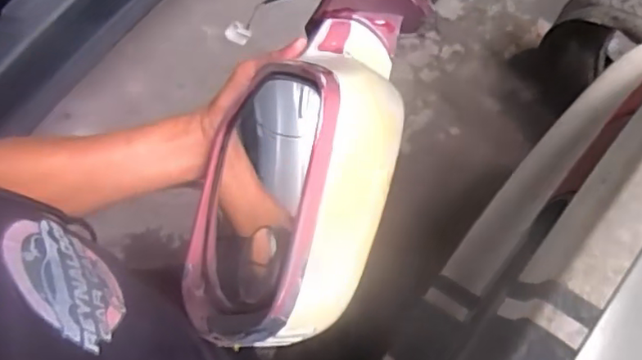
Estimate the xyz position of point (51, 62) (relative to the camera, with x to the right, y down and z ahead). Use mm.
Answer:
(-563, -247, 1215)

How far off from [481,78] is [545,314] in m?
1.150

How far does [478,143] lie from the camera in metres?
1.564

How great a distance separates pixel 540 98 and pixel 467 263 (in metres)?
0.794

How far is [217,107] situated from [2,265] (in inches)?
10.66

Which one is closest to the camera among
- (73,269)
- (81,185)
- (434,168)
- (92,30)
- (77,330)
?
(77,330)

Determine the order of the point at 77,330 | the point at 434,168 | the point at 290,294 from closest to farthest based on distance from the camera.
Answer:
the point at 77,330
the point at 290,294
the point at 434,168

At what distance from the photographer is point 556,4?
5.707ft

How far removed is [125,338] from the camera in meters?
0.318

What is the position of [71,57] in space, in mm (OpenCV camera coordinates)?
(-526, -259, 1223)

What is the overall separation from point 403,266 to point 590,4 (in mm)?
768

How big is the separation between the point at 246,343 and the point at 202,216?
0.511 ft

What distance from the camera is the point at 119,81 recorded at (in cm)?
156.4

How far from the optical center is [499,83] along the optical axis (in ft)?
5.258

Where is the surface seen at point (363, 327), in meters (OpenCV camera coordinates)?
(0.074, 0.251, 1.007)

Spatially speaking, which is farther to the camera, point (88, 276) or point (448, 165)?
point (448, 165)

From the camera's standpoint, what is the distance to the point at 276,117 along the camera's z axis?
2.818ft

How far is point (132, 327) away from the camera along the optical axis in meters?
0.329

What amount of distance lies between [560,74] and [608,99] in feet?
1.954

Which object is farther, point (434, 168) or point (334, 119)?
point (434, 168)

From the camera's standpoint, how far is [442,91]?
1615mm

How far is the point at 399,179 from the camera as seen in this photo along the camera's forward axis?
5.050 ft
